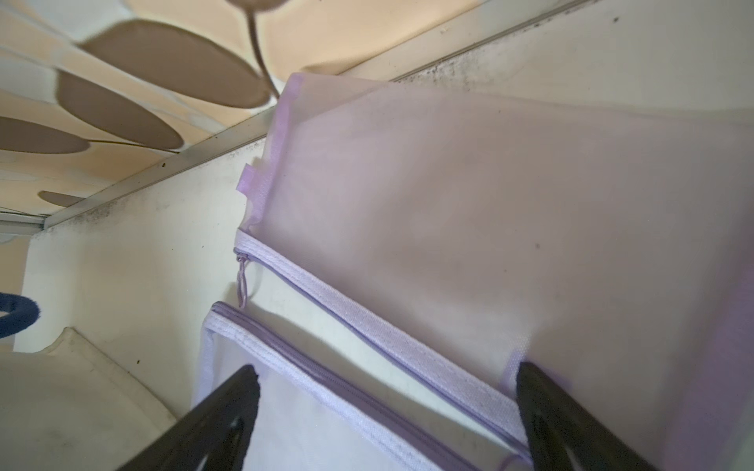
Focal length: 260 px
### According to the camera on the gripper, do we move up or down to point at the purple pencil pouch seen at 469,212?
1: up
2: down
1

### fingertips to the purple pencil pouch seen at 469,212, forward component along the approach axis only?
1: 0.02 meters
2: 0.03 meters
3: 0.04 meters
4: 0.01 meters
3

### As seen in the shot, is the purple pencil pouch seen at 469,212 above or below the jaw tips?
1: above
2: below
1

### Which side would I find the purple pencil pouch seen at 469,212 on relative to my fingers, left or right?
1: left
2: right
2

